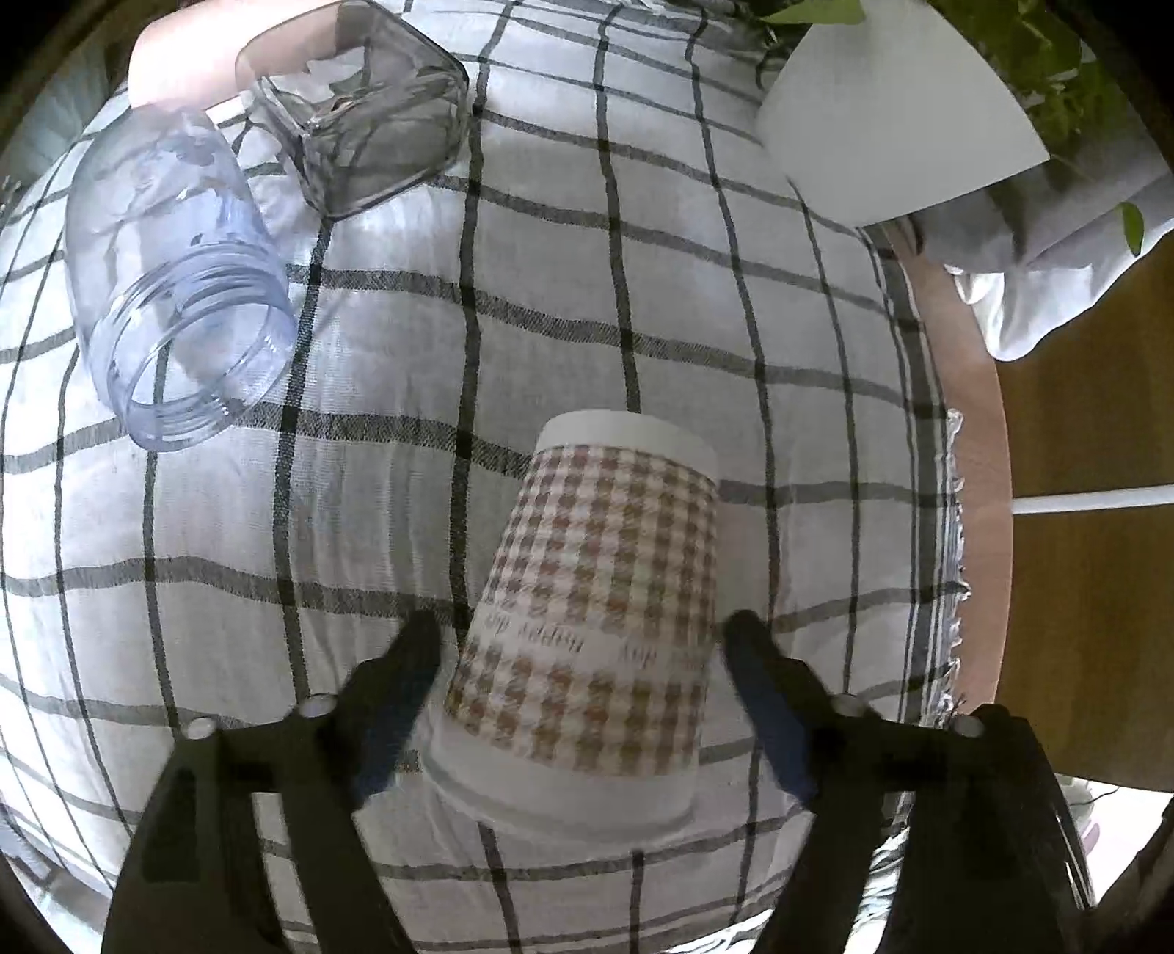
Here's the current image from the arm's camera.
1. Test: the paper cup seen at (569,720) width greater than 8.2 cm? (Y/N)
N
